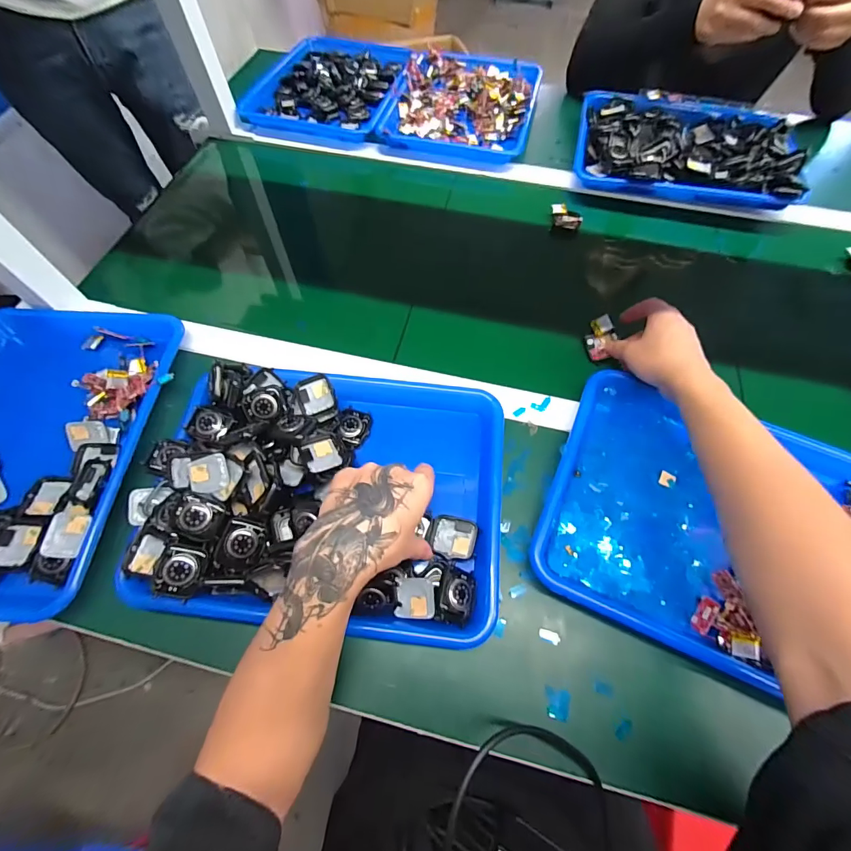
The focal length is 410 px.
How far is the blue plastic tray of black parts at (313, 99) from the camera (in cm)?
78.2
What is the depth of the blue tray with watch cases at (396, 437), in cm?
39.8
